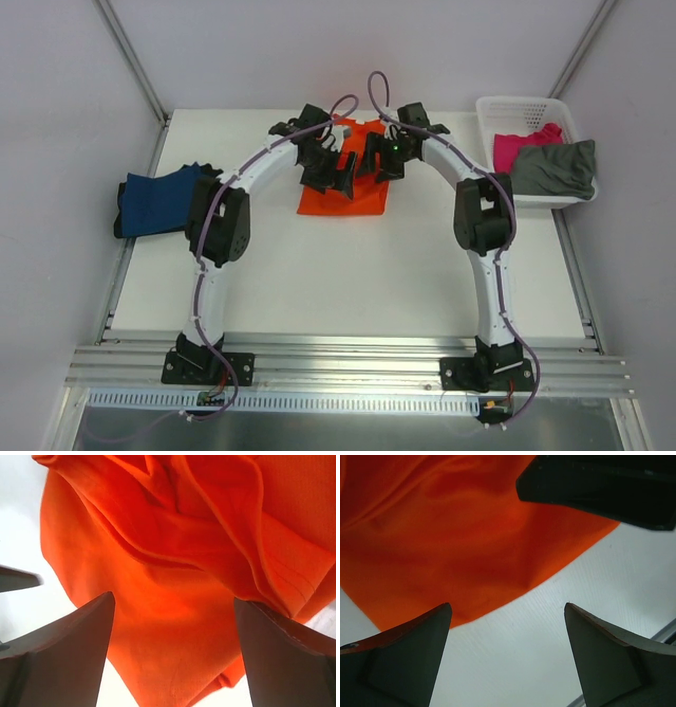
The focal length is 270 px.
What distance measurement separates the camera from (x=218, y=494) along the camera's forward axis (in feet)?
0.43

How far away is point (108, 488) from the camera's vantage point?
0.16 meters

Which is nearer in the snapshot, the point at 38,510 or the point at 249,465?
the point at 249,465

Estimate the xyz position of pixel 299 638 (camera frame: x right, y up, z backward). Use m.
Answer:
(0.041, -0.018, -0.084)

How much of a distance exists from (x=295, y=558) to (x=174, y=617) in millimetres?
83

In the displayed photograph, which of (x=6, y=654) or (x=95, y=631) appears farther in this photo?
(x=95, y=631)

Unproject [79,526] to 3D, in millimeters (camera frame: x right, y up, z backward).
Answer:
(-75, 46, -226)

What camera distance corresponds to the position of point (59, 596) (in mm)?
320

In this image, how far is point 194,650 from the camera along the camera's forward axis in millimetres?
159

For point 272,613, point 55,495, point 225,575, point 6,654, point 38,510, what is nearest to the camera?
point 6,654

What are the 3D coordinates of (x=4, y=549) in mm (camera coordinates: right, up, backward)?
(-225, 44, -372)

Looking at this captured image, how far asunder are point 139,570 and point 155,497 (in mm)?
54

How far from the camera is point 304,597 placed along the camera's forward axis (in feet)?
0.39

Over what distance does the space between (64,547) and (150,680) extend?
0.14 m

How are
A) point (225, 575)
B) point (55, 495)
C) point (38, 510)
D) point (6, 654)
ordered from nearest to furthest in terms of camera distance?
point (6, 654), point (225, 575), point (55, 495), point (38, 510)

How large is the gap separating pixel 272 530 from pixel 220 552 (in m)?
0.03

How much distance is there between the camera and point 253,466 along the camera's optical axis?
121mm

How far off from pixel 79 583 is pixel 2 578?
0.199 ft

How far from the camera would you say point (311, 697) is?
6.7cm

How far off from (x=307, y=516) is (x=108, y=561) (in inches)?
5.85

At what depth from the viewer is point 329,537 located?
0.12 m

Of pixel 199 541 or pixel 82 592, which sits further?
pixel 82 592

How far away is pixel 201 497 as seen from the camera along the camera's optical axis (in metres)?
0.14
